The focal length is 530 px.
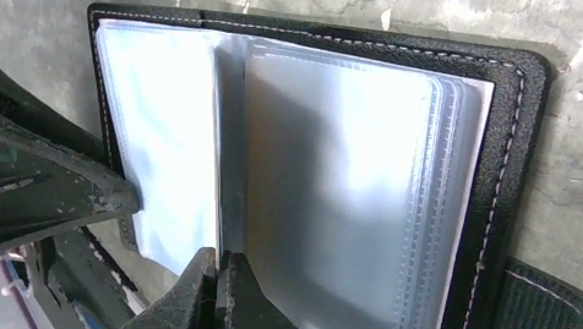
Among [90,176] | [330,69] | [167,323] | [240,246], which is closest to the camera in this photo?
[167,323]

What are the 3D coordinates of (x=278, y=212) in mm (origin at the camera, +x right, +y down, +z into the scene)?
(-4, 14, 160)

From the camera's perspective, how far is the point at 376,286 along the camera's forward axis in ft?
0.448

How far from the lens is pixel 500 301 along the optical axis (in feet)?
0.374

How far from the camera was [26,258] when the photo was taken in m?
0.379

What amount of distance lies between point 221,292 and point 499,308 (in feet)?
0.193

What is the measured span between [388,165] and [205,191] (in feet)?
0.236

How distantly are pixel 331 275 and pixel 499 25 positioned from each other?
77 mm

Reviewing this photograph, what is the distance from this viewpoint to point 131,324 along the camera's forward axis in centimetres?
8.9

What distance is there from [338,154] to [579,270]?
5.8cm

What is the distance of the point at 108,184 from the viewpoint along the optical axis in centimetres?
20.0

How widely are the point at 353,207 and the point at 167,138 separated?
0.254ft

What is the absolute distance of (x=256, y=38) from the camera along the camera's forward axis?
146mm

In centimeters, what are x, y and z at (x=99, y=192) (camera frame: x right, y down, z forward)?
(-7.5, 1.1, 20.1)

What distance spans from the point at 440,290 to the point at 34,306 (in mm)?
405

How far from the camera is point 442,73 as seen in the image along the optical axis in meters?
0.110

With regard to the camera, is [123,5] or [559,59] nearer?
[559,59]

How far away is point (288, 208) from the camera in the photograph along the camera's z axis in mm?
156

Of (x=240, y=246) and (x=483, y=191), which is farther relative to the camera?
(x=240, y=246)

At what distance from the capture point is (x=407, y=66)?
116mm

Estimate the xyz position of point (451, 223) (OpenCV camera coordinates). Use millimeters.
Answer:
(34, 13, 116)

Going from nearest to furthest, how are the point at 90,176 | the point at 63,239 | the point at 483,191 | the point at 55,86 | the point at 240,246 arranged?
the point at 483,191
the point at 240,246
the point at 90,176
the point at 55,86
the point at 63,239

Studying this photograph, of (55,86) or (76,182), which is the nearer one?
(76,182)
